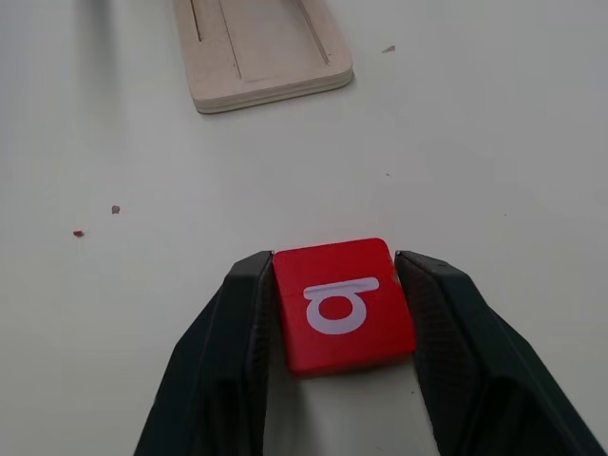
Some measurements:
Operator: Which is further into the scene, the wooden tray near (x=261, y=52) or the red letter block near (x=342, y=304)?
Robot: The wooden tray
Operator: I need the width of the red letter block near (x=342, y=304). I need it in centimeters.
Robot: Approximately 3.0 cm
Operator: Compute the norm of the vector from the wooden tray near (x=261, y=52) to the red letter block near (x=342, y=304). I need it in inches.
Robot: Approximately 4.2 in
